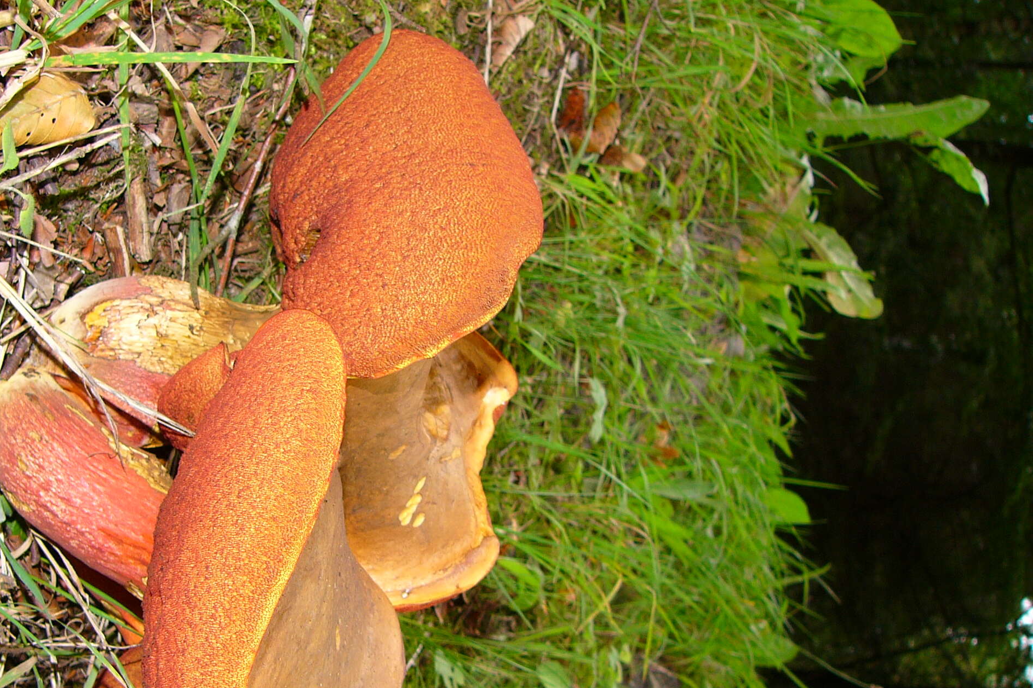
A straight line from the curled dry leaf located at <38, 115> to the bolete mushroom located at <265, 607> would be 16.8 cm long.
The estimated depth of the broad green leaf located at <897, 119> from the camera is 49.0 cm.
